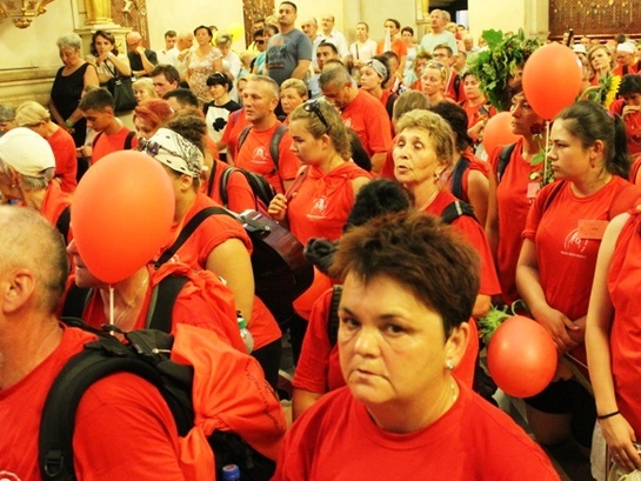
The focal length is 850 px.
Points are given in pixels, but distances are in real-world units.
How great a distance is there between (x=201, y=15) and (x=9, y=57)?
707cm

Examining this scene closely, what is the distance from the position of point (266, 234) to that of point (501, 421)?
1.81 m

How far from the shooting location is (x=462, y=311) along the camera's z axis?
1764 mm

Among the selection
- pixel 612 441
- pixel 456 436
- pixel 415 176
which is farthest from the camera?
pixel 415 176

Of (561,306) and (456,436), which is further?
(561,306)

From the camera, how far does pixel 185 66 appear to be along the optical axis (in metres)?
12.3

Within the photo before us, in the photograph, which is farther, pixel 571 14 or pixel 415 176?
pixel 571 14

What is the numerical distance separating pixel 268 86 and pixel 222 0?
394 inches

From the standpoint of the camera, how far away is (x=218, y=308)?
2.56 meters

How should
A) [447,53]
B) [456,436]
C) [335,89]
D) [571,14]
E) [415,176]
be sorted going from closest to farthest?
[456,436] → [415,176] → [335,89] → [447,53] → [571,14]

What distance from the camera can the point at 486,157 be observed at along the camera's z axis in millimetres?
6104

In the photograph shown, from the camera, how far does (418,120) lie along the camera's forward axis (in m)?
3.79

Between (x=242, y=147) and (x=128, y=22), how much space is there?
909 cm

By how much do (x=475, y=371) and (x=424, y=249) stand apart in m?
1.49

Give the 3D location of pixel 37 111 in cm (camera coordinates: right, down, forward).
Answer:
(-203, -93, 613)

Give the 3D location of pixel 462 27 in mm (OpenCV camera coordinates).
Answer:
(2736, -4093, 16291)

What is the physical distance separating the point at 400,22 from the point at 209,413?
50.3ft

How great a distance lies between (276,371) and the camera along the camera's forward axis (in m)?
3.55

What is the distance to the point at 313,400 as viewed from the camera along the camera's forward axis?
2706mm

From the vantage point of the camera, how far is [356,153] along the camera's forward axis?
5705 millimetres

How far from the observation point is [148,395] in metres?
1.88

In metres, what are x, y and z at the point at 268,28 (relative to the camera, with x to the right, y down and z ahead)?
(-0.75, -3.08, 12.37)

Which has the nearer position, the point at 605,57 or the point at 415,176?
the point at 415,176
